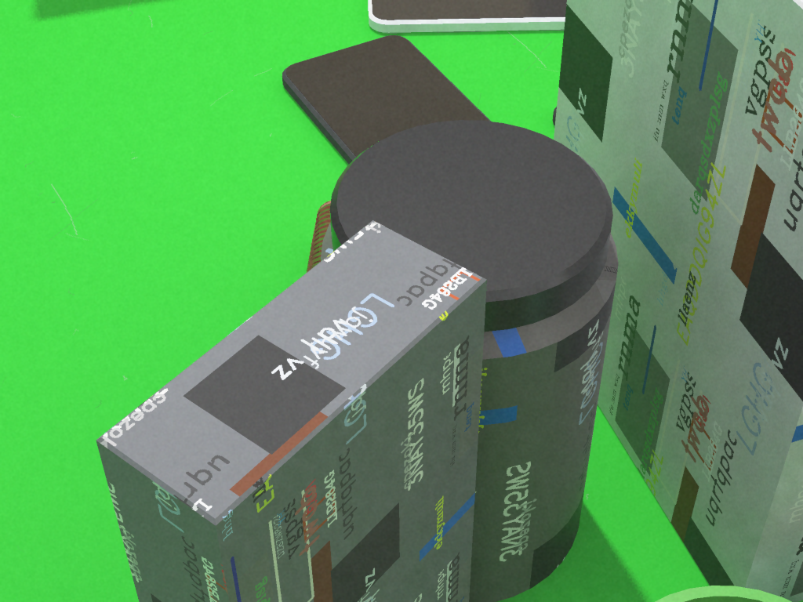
Distance of point 708,81 relative to point 573,264 (metres)?
As the crow flies, point 573,264 to point 708,81 is 0.068 m.
I need to know which of point 708,81 and point 244,316 is farther from the camera.
Of the pair point 708,81 and point 244,316, the one farther out is point 244,316.
Find how much deeper point 574,491 is than point 573,264 in this image. Use metres.
Behind point 573,264, at a greater camera distance, sits point 574,491, by 0.073 m.
Compute the depth of point 366,174 in camera coordinates. Use metres.
The z-distance from the camera to point 366,174 is 0.368 m.
How far into the scene is point 757,376, counting from the camera (metres)?
Relative to the camera, point 757,376 sits at a depth of 0.370 m.
